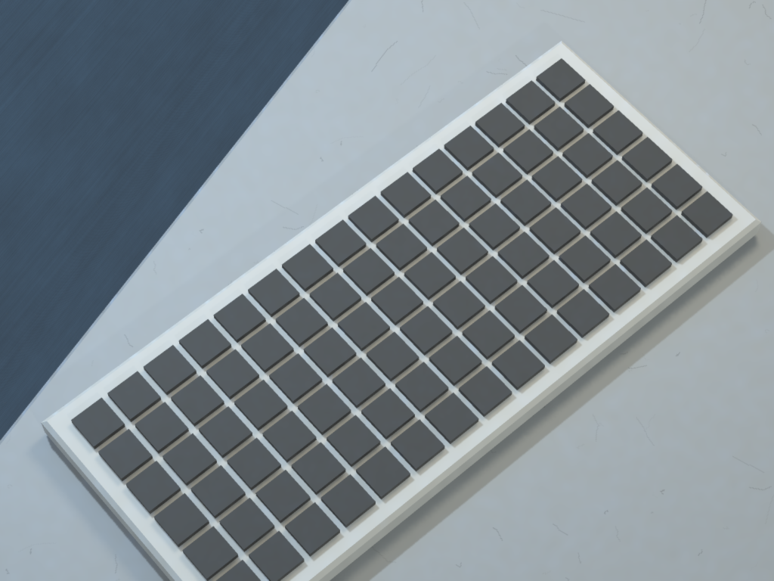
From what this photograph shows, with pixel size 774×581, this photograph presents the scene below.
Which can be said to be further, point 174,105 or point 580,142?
point 174,105

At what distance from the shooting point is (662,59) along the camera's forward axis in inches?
35.56

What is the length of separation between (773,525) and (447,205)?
19.9cm

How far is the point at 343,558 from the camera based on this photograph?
2.532 feet

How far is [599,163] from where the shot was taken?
0.86 m

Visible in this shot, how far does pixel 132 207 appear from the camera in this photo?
4.921 ft

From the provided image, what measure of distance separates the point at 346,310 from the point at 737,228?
17.8 centimetres

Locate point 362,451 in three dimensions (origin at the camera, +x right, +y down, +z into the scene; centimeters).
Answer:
(-1.0, 6.7, 78.9)

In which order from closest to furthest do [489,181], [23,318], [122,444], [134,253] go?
[122,444], [489,181], [23,318], [134,253]

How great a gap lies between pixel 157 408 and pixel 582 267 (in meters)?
0.19

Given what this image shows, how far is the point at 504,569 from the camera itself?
0.78 metres

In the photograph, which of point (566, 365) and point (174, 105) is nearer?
point (566, 365)

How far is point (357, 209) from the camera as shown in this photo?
2.769 ft

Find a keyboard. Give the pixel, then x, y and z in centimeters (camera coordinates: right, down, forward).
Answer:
(400, 333), at (0.6, 1.8, 81.9)

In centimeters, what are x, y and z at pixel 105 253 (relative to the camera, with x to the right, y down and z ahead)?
(-22.2, -2.9, 149.7)

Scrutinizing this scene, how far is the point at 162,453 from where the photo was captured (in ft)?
2.60

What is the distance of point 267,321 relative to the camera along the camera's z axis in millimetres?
821

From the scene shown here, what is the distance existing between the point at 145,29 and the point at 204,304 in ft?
1.90
